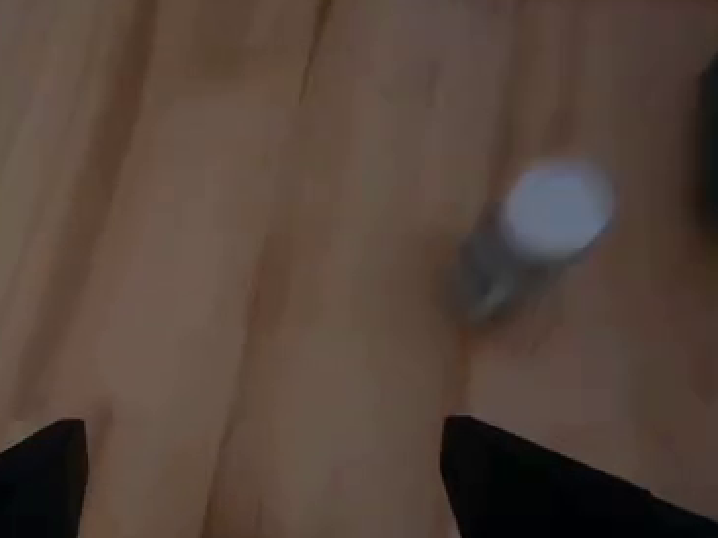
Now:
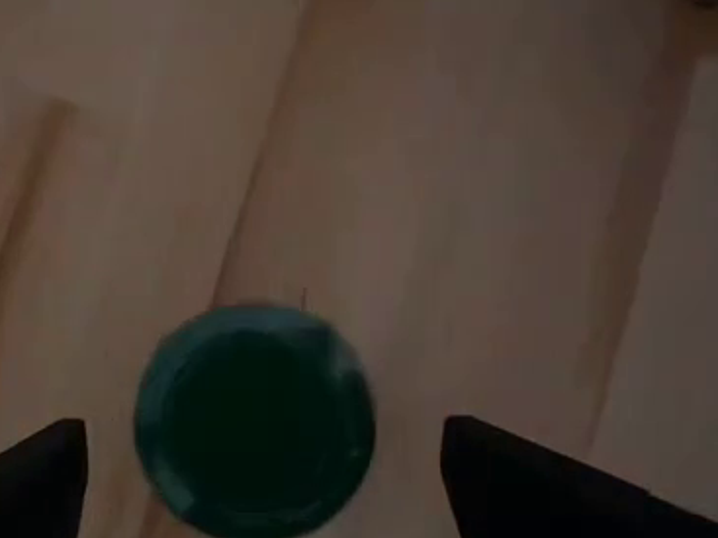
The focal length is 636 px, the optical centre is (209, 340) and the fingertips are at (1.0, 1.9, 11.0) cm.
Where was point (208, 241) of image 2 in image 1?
[200, 482]
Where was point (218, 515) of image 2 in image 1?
out of view
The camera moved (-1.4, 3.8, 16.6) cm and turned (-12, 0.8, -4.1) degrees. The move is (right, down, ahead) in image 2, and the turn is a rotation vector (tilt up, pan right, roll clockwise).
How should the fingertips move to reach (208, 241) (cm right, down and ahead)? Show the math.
Same point in image 1: (200, 482)
Lens distortion: small
With the camera's turn undone = (200, 482) rotated by (12, -0.8, 4.1) degrees = (186, 345)
Parallax in y = 345 − 241 = 104 px
Pixels from centre = 345 − 340 = 5 px
Depth = (focal length × move down − pixels from centre × move ahead) / parallax = (636 × 3.8 − 5 × 16.6) / 104 = (2416.8 − 83) / 104 = 2333.8 / 104 = 22.4 cm
Right of the camera = (x − centre x) × depth / focal length = (208 − 209) × 22.4 / 636 = 0.0 cm
Down from the camera = (y − centre y) × depth / focal length = (241 − 340) × 22.4 / 636 = -3.5 cm
From the fingertips = (right, down, depth) − fingertips = (0.0, -3.5, 22.4) − (1.0, 1.9, 11.0) = (-1.0, -5.4, 11.4) cm
Between the fingers? no
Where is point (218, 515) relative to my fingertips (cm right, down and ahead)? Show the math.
Same point in image 1: out of view, so can't triangulate
Estimated depth ≈ 11.6 cm
Right of the camera = (x − centre x) × depth / focal length = (218 − 209) × 11.6 / 636 = 0.2 cm
Down from the camera = (y − centre y) × depth / focal length = (515 − 340) × 11.6 / 636 = 3.2 cm
From the fingertips = (right, down, depth) − fingertips = (0.2, 3.2, 11.6) − (1.0, 1.9, 11.0) = (-0.8, 1.3, 0.6) cm
Between the fingers? maybe
